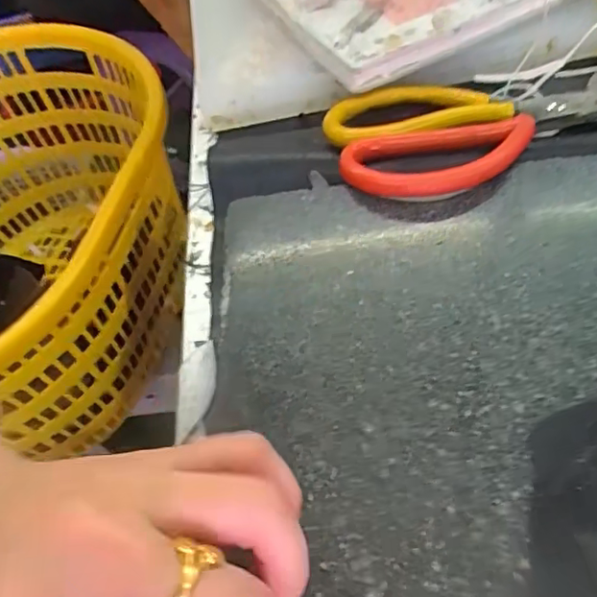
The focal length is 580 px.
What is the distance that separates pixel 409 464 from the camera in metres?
0.204

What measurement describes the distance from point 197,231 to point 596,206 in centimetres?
20.6

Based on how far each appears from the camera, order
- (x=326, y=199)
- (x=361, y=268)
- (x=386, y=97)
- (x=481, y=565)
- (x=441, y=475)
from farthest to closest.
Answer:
1. (x=386, y=97)
2. (x=326, y=199)
3. (x=361, y=268)
4. (x=441, y=475)
5. (x=481, y=565)

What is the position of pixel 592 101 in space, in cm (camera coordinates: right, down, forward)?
(17.0, -11.4, 31.8)

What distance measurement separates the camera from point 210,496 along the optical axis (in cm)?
15.2

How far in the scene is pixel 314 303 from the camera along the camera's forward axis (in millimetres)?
256

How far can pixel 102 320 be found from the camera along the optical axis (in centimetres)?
72.6

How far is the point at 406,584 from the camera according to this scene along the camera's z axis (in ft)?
0.591

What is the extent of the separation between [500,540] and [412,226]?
149mm

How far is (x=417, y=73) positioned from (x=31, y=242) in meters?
0.973

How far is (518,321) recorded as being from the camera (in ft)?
0.756

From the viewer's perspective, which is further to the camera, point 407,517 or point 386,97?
point 386,97

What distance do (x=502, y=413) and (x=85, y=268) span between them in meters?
0.569

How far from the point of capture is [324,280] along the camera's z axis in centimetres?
26.3

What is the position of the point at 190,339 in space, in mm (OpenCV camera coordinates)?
(-48, 20, 283)

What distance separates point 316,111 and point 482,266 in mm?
168

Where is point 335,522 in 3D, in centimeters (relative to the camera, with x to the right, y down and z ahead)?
(1.4, 7.9, 19.8)

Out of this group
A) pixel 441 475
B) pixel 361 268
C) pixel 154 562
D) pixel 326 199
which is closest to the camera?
pixel 154 562

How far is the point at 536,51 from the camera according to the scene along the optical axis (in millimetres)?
344

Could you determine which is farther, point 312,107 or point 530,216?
point 312,107

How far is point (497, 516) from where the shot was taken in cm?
18.6

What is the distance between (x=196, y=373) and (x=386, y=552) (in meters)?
0.127

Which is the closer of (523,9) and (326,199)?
(326,199)
